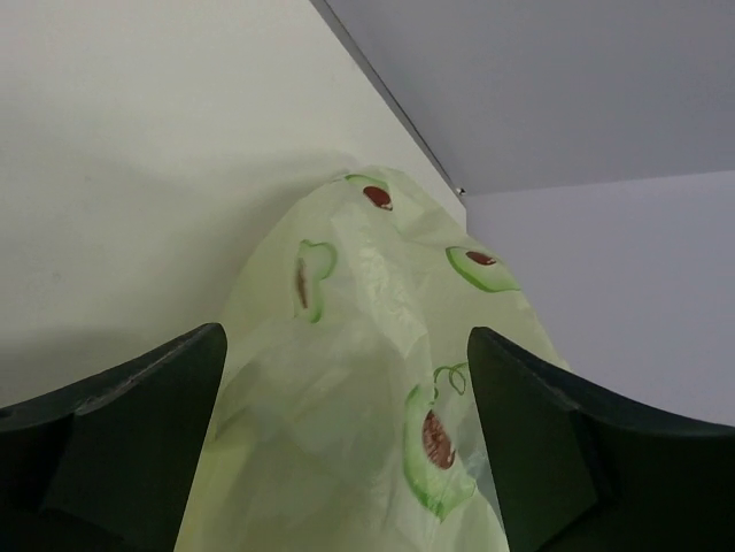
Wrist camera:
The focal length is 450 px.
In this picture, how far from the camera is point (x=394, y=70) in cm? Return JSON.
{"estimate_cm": 49.7}

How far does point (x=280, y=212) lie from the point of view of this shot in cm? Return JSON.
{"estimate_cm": 29.7}

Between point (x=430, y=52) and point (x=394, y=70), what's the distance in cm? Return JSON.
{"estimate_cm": 4.9}

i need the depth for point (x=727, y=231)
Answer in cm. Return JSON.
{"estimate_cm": 69.7}

